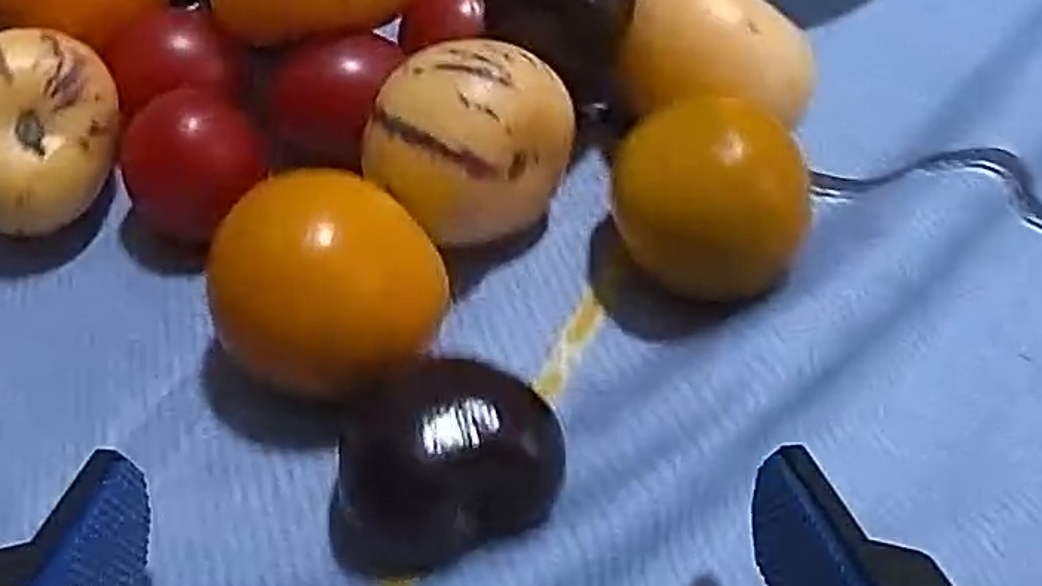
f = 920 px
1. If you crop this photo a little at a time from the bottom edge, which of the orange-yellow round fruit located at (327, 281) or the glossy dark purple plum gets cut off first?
The glossy dark purple plum
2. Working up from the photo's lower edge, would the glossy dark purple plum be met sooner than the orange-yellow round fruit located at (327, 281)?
Yes
